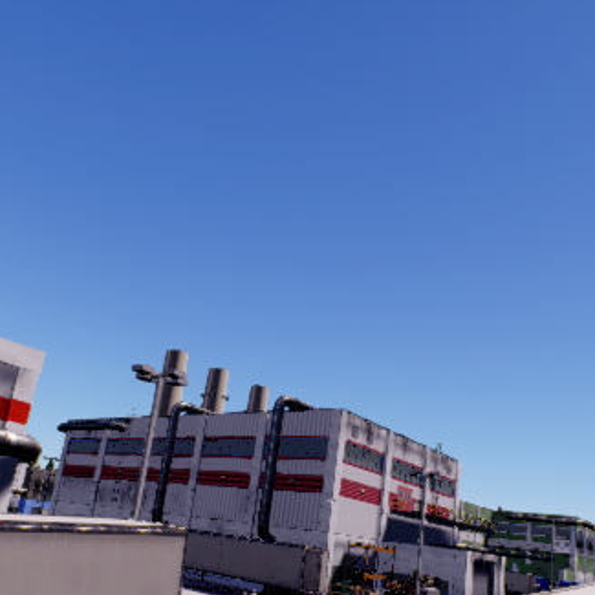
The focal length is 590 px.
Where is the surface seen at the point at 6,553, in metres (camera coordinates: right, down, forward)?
(-5.58, 4.97, 10.43)

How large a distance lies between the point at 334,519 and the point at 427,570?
9.45 m

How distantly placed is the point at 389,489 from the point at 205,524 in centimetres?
1724

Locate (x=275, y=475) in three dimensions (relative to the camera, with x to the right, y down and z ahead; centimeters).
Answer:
(-185, 1534, 4730)

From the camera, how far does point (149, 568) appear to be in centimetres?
1280

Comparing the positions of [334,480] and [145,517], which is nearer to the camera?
[334,480]

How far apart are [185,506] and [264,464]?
10.1m

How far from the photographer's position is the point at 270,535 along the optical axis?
45520 millimetres

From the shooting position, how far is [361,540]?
154 feet

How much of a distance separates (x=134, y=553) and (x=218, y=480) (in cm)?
4176

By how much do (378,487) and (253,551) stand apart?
16363 mm

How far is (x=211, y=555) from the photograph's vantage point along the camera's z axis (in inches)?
1563

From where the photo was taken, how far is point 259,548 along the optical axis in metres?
37.3

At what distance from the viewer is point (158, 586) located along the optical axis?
42.3 feet

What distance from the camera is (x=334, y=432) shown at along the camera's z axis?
153 ft

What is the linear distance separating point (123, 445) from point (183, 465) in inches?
431

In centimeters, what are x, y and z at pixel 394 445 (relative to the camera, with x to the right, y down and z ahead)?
(913, 1445, 5354)

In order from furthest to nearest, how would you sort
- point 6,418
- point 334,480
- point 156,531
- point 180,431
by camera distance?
point 180,431, point 334,480, point 6,418, point 156,531

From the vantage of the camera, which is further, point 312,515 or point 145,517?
point 145,517

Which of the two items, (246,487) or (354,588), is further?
(246,487)

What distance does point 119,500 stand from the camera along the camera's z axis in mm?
60011

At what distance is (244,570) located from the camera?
37.3 meters

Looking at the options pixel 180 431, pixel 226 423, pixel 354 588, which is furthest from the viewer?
pixel 180 431
